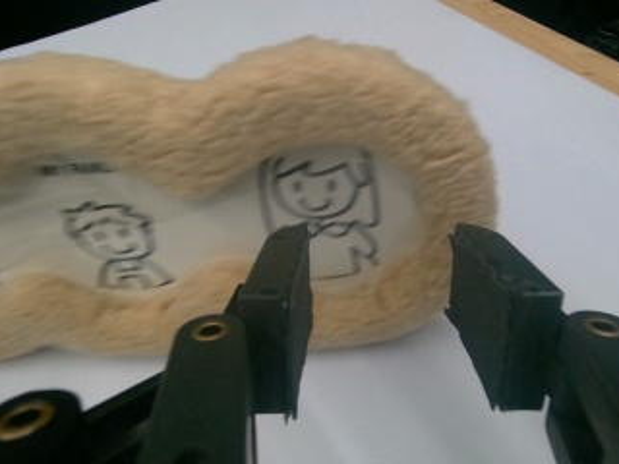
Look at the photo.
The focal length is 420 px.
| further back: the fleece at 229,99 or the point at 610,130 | point at 610,130 |
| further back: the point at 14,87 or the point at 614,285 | point at 614,285 |
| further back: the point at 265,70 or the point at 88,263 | point at 88,263 |
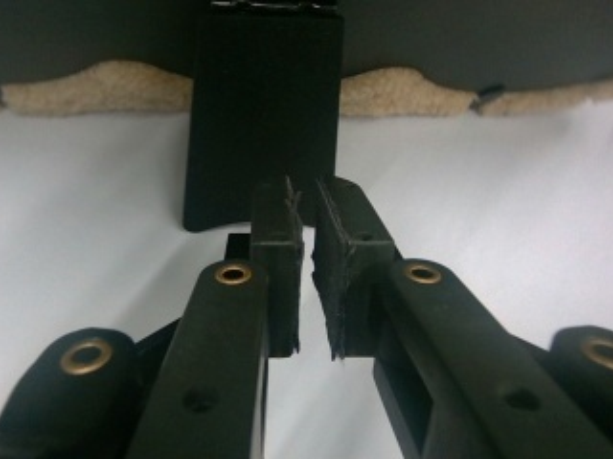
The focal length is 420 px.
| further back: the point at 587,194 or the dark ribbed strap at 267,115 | point at 587,194 |
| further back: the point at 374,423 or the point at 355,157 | point at 355,157 |
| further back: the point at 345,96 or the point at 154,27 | point at 345,96 |
